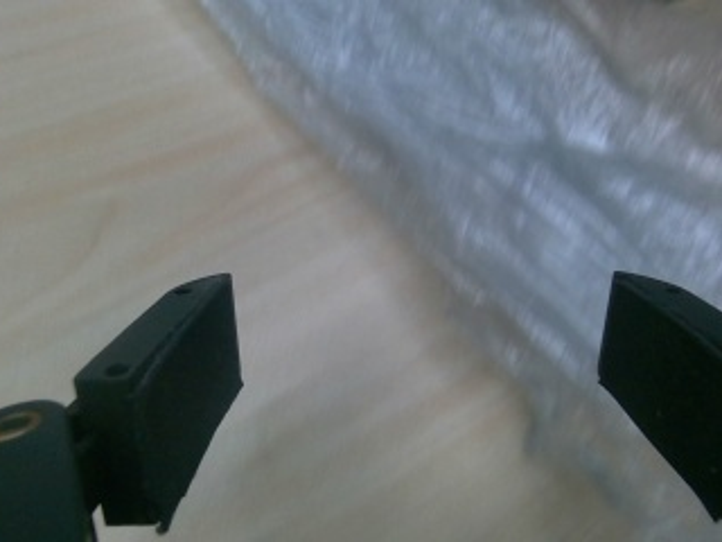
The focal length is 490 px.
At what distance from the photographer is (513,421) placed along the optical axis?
15.2 cm

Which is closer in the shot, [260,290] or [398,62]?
[260,290]

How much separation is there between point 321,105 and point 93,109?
83 mm

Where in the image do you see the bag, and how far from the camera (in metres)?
(592, 170), 0.190 metres

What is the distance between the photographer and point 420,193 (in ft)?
0.583

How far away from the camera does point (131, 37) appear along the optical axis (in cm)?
19.8

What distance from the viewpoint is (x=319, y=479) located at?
0.457ft

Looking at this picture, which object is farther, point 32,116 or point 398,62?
point 398,62

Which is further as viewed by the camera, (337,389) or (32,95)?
(32,95)

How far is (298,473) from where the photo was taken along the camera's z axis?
14.0 cm

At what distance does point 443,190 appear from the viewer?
0.588 ft

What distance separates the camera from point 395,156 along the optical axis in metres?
0.184

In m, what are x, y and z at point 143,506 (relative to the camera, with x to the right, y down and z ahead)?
(-0.031, 0.034, 0.071)

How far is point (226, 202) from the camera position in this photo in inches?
6.73

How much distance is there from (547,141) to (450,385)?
107 mm

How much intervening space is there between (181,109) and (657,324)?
17.1 cm

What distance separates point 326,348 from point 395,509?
2.00 inches

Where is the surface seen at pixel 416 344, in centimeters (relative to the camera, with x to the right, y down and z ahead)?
(1.8, 2.4, 15.8)
